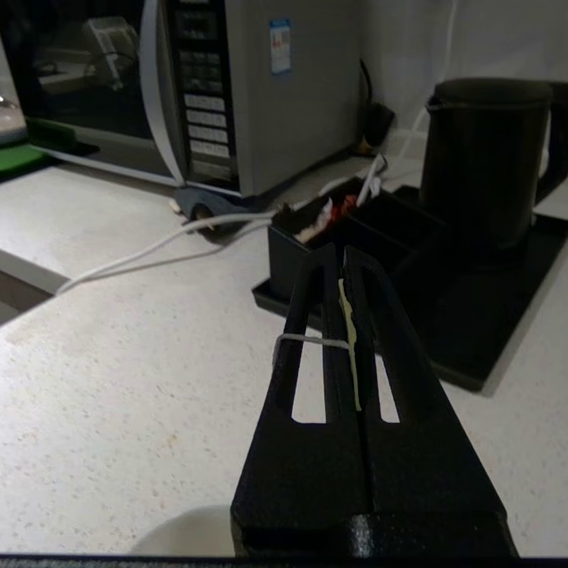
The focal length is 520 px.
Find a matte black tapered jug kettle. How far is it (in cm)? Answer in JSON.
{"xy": [482, 186], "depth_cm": 52.9}
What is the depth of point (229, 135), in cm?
64.3
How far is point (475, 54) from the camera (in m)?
0.78
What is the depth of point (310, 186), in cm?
78.4
